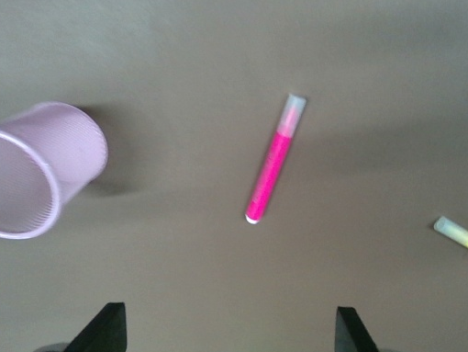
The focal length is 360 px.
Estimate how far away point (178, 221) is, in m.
0.379
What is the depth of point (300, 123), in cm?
32.9
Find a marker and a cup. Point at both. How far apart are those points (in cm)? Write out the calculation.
Marker: at (272, 166), depth ≈ 33.9 cm
Cup: at (21, 166), depth ≈ 33.4 cm
Offset across the image ≈ 23.7 cm
Depth offset = 33.9 − 33.4 = 0.5 cm
Straight-line distance = √(offset across the image² + depth offset²) = √(23.7² + 0.5²) = 23.7 cm
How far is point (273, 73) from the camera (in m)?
0.310
